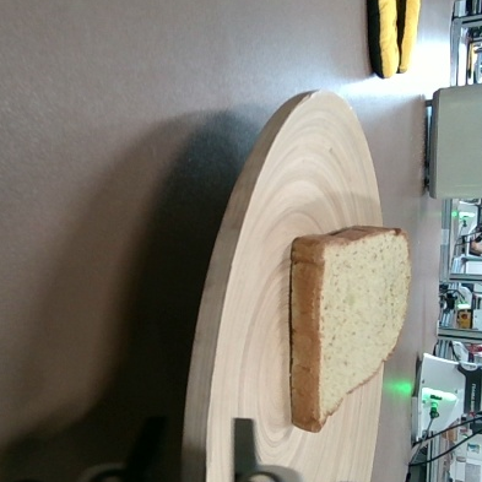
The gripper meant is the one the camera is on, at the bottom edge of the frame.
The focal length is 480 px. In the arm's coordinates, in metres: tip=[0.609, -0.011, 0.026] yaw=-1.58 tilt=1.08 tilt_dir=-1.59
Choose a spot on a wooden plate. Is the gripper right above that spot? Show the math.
Wooden plate: at (306, 182)
Where the gripper would land: (199, 464)
Gap right in the image ~ 0.114 m
Gap up in the image ~ 0.107 m
Image right, in the arm's axes = (cos(yaw), sin(yaw)) = (cos(-1.58), sin(-1.58)) = (-0.009, -1.000)
Image up, in the arm's axes = (-sin(yaw), cos(yaw)) = (1.000, -0.009)
Move = gap right * image right + gap up * image up = 0.114 * (-0.009, -1.000) + 0.107 * (1.000, -0.009) = (0.106, -0.115) m
New position = tip + move = (0.609, -0.011) + (0.106, -0.115) = (0.715, -0.126) m
Distance to move = sqrt(0.106**2 + (-0.115)**2) = 0.156 m
Lined up (within 0.02 m)? 0.156 >= 0.02, so no
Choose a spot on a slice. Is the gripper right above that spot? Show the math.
Slice: at (352, 272)
Where the gripper would land: (199, 464)
Gap right in the image ~ 0.161 m
Gap up in the image ~ 0.055 m
Image right, in the arm's axes = (cos(yaw), sin(yaw)) = (cos(-1.58), sin(-1.58)) = (-0.009, -1.000)
Image up, in the arm's axes = (-sin(yaw), cos(yaw)) = (1.000, -0.009)
Move = gap right * image right + gap up * image up = 0.161 * (-0.009, -1.000) + 0.055 * (1.000, -0.009) = (0.054, -0.161) m
New position = tip + move = (0.609, -0.011) + (0.054, -0.161) = (0.663, -0.172) m
Distance to move = sqrt(0.054**2 + (-0.161)**2) = 0.170 m
Lined up (within 0.02 m)? 0.170 >= 0.02, so no
